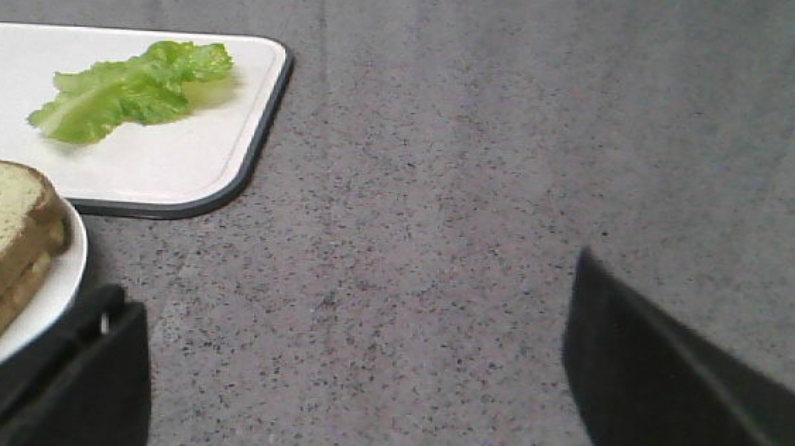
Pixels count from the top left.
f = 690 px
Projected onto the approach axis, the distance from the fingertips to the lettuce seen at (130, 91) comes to three hundred eighty-six millimetres.
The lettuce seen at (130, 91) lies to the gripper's left.
